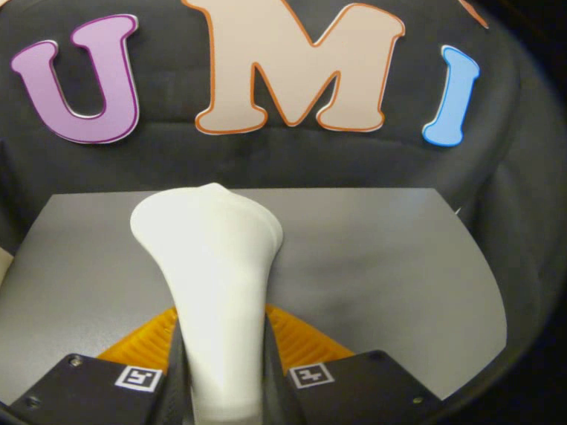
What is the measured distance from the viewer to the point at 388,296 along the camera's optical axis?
22.7cm

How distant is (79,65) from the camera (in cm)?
18.5

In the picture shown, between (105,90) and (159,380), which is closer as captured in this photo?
(159,380)

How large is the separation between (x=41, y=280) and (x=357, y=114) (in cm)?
53.7

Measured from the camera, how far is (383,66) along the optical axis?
0.298 m

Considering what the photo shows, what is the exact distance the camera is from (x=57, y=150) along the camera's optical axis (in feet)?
0.943

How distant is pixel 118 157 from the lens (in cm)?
34.9

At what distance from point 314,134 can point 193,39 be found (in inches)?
10.47

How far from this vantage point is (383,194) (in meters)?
0.380

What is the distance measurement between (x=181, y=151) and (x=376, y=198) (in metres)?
0.337

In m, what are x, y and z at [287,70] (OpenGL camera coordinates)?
(0.020, 0.236, -0.294)

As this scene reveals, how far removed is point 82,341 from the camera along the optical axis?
12.2 cm

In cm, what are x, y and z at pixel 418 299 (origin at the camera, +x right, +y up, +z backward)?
(16.4, -11.2, -22.7)

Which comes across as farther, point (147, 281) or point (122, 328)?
point (147, 281)

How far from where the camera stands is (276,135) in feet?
1.275

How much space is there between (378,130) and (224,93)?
0.288m
